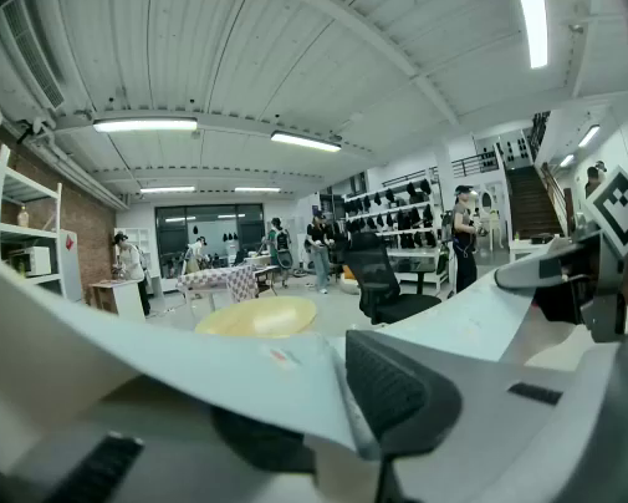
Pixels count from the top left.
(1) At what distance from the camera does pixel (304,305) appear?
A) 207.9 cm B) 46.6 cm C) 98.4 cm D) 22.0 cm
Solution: C
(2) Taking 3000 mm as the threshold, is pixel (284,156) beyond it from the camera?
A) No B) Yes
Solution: B
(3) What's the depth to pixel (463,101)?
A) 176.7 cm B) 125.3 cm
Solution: A
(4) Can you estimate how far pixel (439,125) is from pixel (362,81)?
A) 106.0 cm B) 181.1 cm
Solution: B
